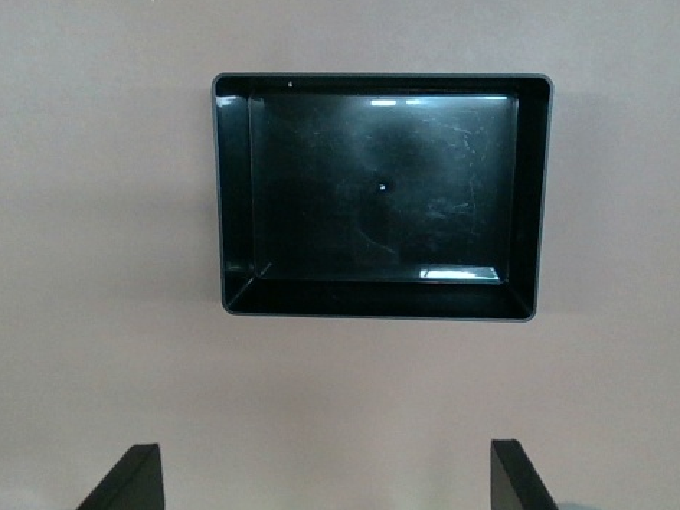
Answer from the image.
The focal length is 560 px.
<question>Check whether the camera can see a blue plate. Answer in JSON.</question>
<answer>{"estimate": false}</answer>
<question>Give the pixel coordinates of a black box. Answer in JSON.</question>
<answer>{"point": [382, 82]}</answer>
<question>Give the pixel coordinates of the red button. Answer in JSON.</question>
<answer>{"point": null}</answer>
